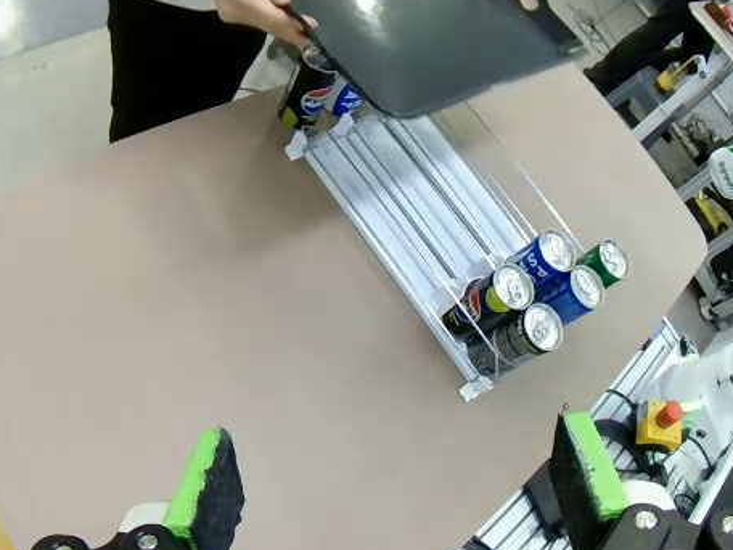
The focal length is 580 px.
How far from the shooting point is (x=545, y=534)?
792 millimetres

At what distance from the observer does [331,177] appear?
0.71m

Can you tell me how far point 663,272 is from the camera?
92.1cm

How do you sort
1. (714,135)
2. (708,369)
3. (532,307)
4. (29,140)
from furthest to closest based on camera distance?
(714,135) > (29,140) > (708,369) > (532,307)

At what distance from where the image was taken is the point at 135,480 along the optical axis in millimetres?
492

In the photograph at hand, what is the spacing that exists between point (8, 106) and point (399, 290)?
147.0cm

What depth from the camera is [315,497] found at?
55.1 cm

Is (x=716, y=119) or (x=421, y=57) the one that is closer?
(x=421, y=57)

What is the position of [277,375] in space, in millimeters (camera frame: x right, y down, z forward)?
(-92, 104, 590)

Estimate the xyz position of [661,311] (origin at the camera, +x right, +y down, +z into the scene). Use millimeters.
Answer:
(487, 60, 878)

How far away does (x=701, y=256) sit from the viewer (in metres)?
1.00

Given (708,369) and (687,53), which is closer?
(708,369)

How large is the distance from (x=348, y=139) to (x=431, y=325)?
0.27m

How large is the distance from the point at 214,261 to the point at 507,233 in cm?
40.4

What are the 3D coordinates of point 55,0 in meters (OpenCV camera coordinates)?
(-1.106, -0.981, 1.711)

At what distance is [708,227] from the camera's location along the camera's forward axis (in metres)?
2.29

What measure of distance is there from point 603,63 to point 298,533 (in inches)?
103.17

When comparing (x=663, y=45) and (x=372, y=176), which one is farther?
(x=663, y=45)

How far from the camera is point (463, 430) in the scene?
2.126 ft

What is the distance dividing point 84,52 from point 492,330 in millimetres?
1692

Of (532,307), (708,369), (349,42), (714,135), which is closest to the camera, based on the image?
(349,42)

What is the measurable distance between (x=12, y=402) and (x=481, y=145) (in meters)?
0.71

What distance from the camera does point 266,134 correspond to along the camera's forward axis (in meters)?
0.71
